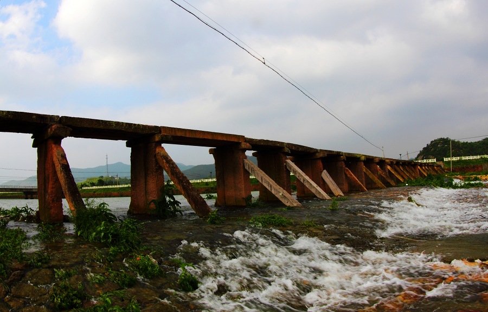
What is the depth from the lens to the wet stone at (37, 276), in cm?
304.3
